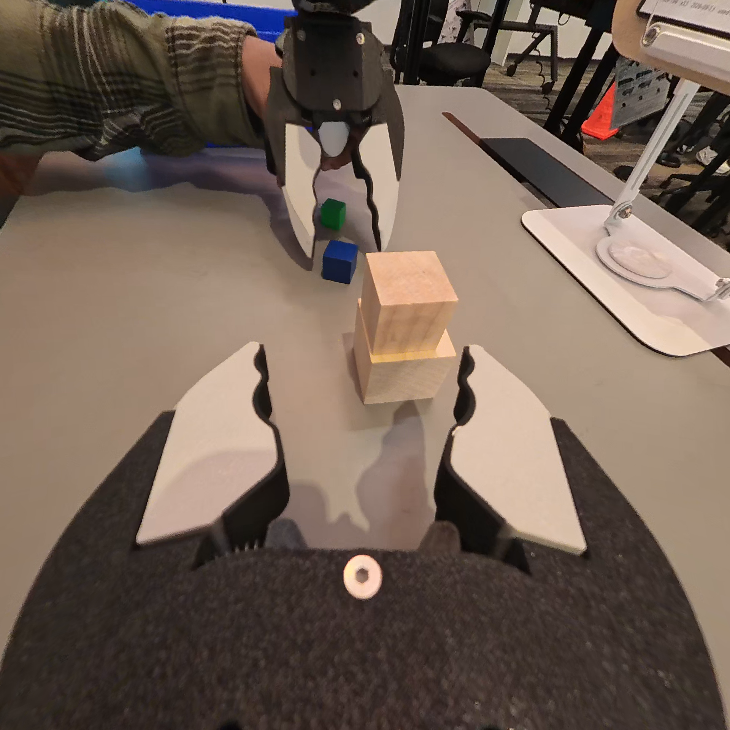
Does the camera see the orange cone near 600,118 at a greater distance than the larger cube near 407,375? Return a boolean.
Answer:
true
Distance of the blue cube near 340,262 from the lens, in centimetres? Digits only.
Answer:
26.0
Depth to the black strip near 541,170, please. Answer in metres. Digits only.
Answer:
0.460
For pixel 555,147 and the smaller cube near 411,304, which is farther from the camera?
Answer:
pixel 555,147
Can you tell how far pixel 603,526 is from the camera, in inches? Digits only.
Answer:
2.4
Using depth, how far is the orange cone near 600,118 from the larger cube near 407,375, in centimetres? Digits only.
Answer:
401.8
